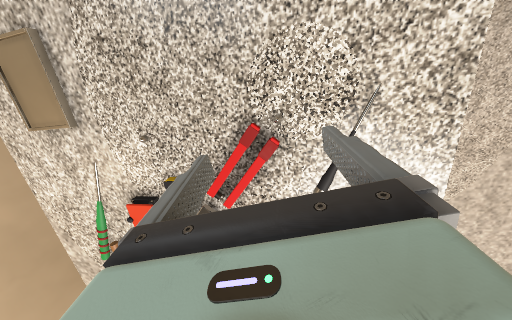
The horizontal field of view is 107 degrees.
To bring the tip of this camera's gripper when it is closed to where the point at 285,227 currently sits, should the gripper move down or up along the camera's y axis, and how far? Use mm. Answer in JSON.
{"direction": "down", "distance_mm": 30}

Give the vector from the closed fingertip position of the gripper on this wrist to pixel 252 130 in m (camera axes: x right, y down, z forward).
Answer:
(-0.015, -0.046, 0.157)

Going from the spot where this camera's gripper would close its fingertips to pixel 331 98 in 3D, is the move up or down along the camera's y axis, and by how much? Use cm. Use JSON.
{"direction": "up", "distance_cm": 9.6}

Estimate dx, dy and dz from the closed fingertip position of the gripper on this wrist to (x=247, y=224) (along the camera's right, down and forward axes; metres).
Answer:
(-0.012, 0.031, -0.118)

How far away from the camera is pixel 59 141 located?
19.14 inches

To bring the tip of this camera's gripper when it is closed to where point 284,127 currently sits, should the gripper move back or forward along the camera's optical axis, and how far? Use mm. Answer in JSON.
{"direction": "forward", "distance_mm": 167}

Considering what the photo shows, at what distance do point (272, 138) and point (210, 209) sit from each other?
0.225 meters

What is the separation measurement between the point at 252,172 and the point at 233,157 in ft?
0.156

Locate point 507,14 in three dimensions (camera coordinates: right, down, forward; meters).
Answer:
(0.975, -0.564, 0.734)

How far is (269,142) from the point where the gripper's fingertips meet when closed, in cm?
16.1

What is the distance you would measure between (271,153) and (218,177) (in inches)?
4.94

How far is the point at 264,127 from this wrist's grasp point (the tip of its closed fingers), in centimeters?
18.3

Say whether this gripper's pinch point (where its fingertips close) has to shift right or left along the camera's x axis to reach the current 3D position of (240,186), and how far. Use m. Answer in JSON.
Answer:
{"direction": "left", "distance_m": 0.041}

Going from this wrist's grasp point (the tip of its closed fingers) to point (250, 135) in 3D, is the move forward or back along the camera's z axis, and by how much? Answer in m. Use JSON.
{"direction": "forward", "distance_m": 0.161}

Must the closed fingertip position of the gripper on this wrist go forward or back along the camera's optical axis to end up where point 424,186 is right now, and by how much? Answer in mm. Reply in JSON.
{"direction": "back", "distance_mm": 111}

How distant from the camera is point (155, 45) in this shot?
1.146 feet

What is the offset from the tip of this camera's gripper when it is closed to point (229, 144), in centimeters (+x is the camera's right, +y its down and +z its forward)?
(-6.3, -2.4, 20.3)

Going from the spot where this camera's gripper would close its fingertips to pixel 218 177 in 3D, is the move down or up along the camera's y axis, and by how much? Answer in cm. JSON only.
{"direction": "down", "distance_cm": 4.4}

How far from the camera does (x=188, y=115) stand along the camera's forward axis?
38.5 cm

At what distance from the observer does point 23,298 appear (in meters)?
1.351
